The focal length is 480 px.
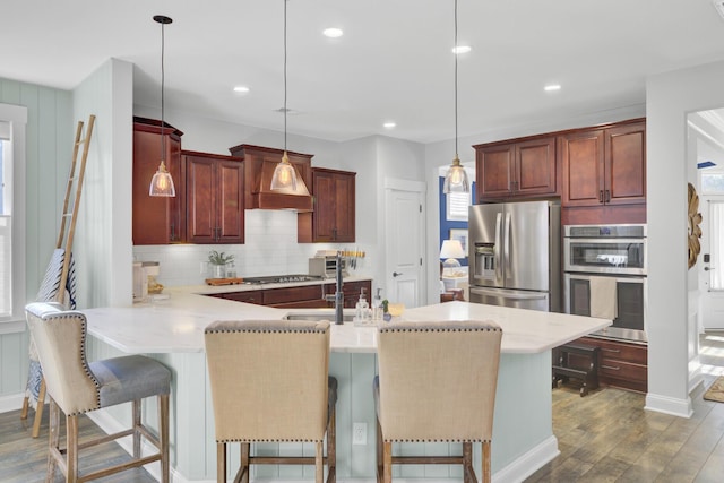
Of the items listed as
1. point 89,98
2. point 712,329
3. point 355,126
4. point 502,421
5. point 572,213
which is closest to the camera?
point 502,421

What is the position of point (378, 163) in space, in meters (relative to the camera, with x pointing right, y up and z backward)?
(0.20, 0.97, -6.02)

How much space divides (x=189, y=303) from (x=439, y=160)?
398 centimetres

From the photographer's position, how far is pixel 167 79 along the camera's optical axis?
12.9ft

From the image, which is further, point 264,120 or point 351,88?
point 264,120

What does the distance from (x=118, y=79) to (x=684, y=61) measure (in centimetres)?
416

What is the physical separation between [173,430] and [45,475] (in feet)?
3.00

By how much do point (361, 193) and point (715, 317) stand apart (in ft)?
18.7

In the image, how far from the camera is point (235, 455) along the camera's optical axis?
8.14 feet

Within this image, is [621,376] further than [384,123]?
No

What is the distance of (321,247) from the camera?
6.33 meters

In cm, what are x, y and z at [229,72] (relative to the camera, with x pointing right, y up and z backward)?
(-104, 131, -378)

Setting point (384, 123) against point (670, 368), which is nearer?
point (670, 368)

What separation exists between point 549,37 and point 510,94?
1239 mm

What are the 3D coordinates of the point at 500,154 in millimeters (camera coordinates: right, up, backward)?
(1494, 939, -5223)

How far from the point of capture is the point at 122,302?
139 inches

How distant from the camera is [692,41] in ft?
10.6

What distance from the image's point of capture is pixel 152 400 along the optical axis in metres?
2.83

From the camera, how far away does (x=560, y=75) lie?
3.91 meters

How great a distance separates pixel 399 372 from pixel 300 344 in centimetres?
41

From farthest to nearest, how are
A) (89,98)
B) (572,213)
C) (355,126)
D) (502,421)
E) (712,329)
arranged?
(712,329) > (355,126) > (572,213) > (89,98) > (502,421)

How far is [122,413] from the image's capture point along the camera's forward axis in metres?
3.24

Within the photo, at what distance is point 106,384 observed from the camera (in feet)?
7.79
